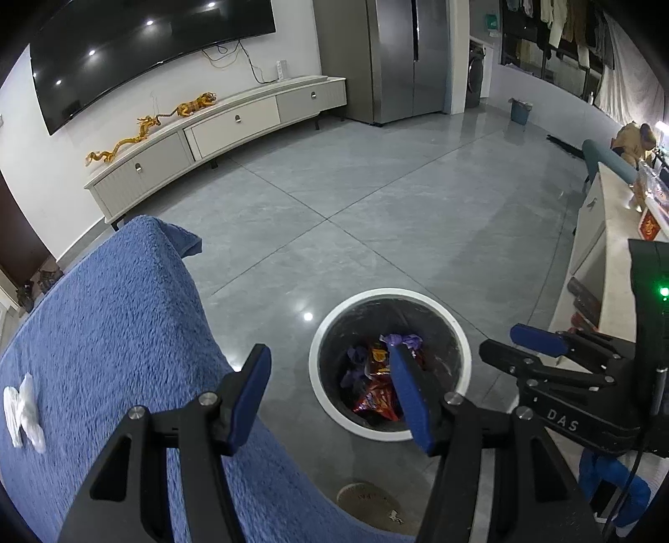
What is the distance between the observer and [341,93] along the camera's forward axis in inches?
59.51

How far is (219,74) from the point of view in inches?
44.32

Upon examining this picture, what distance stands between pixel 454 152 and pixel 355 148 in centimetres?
61.7

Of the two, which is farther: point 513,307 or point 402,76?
point 402,76

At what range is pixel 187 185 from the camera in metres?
1.329

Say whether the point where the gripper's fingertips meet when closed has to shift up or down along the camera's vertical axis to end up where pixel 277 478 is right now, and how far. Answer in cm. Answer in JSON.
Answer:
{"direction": "down", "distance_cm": 10.8}

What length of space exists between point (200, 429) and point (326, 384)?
332mm

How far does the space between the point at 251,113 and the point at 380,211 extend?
1033mm

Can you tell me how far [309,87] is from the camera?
1.339m

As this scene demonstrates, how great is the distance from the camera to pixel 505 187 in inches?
41.51

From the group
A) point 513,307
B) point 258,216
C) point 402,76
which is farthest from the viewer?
point 402,76

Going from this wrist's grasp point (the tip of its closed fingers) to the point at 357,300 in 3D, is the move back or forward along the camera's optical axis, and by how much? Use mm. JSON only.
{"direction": "forward", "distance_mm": 289}

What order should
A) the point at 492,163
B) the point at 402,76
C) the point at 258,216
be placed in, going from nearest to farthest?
the point at 258,216 < the point at 492,163 < the point at 402,76

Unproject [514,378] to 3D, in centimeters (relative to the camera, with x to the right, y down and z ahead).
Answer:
(49.2, 25.9, 52.1)

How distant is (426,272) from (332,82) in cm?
154.4

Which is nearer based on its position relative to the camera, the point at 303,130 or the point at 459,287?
the point at 459,287

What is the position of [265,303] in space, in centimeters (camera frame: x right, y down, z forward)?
(-19.5, 6.6, 74.8)

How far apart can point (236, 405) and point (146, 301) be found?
0.620 ft

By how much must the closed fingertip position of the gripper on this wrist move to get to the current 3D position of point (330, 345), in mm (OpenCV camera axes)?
(-1, 71, 287)

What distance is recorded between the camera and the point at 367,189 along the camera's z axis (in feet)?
3.500

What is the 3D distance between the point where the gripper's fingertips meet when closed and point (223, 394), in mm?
63

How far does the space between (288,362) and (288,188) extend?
82.5 centimetres

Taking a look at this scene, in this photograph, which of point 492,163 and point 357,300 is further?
point 492,163

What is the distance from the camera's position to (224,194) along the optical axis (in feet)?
3.867

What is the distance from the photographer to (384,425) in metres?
0.370

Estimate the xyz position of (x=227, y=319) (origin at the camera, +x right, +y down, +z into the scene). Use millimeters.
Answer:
(-313, 113, 725)

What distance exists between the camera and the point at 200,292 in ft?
2.612
